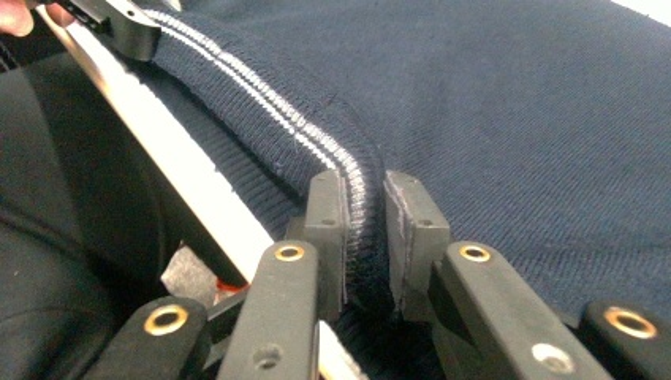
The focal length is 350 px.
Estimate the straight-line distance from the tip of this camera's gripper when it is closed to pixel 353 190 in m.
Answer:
0.009

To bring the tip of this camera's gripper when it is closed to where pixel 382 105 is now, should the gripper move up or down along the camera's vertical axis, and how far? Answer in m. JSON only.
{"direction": "up", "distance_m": 0.052}

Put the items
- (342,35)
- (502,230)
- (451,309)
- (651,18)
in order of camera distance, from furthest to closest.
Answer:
(651,18) > (342,35) > (502,230) > (451,309)

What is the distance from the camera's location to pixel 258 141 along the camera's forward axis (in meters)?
0.131

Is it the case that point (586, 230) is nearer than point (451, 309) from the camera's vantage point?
No

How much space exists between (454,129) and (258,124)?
105 millimetres

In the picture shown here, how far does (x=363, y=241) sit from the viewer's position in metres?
0.098

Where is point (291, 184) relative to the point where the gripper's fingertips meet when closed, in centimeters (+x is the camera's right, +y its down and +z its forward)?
(-2.4, -0.8, 1.2)

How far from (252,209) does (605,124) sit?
0.198 m

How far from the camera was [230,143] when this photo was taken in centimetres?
15.4

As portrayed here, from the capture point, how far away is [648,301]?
0.108 meters

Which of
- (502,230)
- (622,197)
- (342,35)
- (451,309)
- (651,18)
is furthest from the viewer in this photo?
(651,18)

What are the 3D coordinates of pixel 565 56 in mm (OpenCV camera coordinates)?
(159, -92, 235)

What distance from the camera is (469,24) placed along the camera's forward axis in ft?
0.831

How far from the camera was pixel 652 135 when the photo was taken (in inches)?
7.42

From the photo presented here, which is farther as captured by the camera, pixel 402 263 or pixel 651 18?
pixel 651 18

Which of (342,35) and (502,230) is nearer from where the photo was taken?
(502,230)

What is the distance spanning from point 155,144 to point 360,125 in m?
0.114

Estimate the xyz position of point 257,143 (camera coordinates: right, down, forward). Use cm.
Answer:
(-3.0, -1.8, 13.2)

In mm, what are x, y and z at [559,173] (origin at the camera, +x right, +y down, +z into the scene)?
(109, -8, 166)

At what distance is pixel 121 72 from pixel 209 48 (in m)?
0.086

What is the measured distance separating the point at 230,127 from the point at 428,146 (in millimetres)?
94

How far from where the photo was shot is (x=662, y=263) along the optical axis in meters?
0.137

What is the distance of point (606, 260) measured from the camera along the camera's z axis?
125mm

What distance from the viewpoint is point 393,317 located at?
95 mm

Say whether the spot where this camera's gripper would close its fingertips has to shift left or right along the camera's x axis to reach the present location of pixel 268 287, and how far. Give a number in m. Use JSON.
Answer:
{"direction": "left", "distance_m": 0.021}

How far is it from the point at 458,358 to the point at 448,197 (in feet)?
0.293
